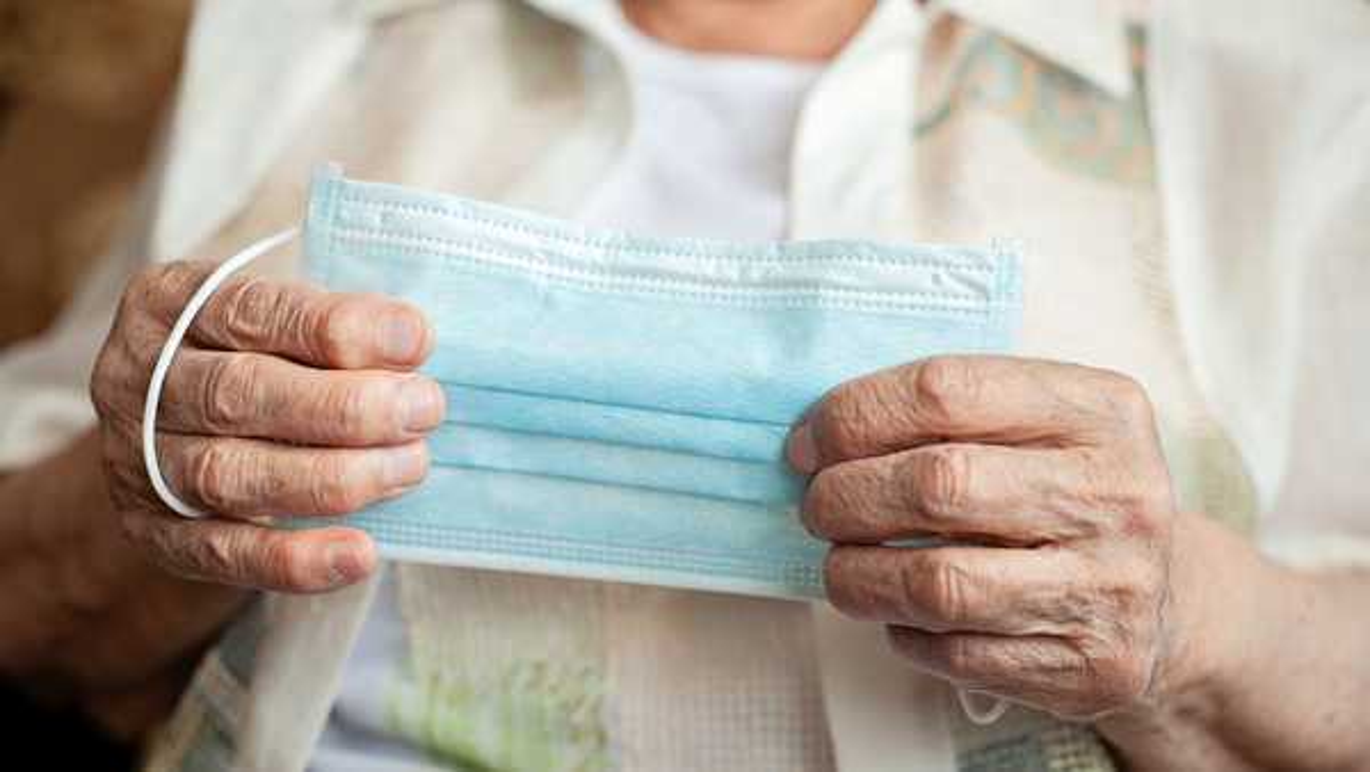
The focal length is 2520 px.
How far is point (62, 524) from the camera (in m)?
0.766
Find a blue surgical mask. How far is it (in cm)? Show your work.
Position in the image: (633, 382)
Endpoints: (311, 272), (1003, 348)
Span in pixels = √((1003 − 311)² + (348 − 272)²) = 696 px
Physical span ≈ 17.0 cm
Distance = focal length × physical span ÷ span in pixels = 2520 × 17.0 ÷ 696 = 61.6 cm
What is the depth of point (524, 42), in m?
0.779
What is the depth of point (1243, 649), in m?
0.642
